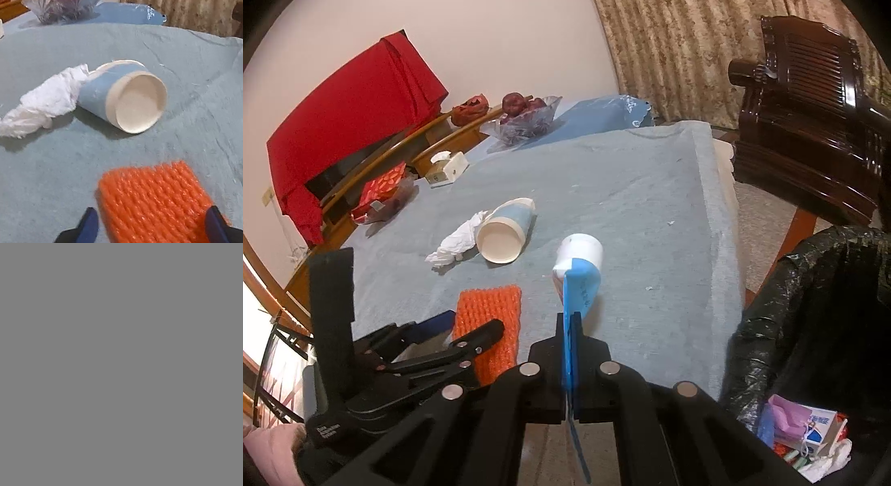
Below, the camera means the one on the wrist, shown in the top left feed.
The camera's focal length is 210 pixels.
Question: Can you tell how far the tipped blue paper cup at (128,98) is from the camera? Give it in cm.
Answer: 16 centimeters

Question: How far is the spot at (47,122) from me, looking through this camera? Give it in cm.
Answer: 17 centimeters

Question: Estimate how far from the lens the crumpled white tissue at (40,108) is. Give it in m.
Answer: 0.16 meters

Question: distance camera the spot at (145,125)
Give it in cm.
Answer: 18 centimeters

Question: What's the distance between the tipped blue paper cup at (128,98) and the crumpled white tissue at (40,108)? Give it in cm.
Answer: 7 centimeters

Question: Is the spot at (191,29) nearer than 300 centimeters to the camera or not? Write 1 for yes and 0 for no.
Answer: 1

